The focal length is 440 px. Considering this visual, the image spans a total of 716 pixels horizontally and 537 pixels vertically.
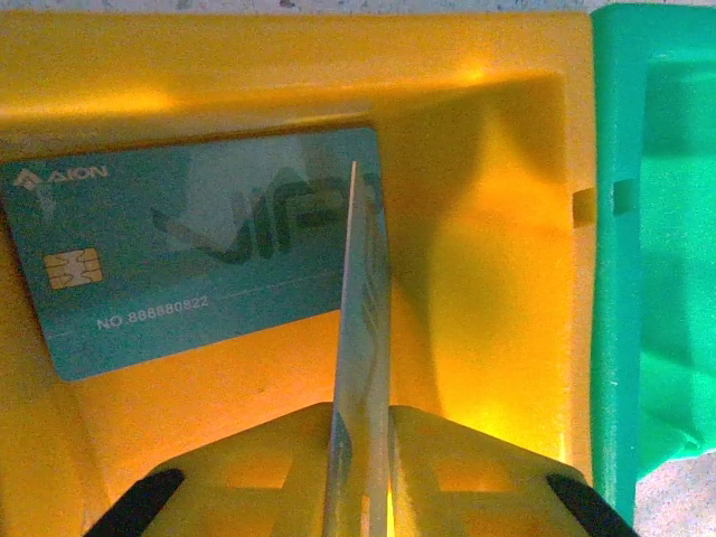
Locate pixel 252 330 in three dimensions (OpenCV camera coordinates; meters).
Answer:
(-0.031, 0.018, 0.128)

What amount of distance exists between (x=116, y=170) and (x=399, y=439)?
8.9cm

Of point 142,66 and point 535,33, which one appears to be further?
point 535,33

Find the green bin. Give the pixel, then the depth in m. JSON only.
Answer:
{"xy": [660, 224], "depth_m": 0.180}

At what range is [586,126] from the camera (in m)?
0.080

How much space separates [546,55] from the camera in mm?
73

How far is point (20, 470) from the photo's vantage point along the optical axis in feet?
0.247

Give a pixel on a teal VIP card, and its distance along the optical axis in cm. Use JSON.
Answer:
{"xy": [191, 263], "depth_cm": 11.6}

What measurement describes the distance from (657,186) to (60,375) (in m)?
0.218

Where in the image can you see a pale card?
[360,358]

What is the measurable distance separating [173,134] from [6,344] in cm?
5.6

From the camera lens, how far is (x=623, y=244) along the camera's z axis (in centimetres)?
8.8

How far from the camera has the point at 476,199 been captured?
0.330ft

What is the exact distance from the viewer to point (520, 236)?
91 mm

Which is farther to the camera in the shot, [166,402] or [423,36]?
[166,402]

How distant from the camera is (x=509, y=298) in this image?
0.098m

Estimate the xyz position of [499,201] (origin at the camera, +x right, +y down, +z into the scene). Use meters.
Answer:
(0.031, -0.014, 0.094)

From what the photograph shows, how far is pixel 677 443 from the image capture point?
7.35 inches

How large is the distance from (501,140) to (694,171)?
12.6cm

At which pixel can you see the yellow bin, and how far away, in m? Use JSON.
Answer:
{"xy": [492, 281], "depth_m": 0.102}
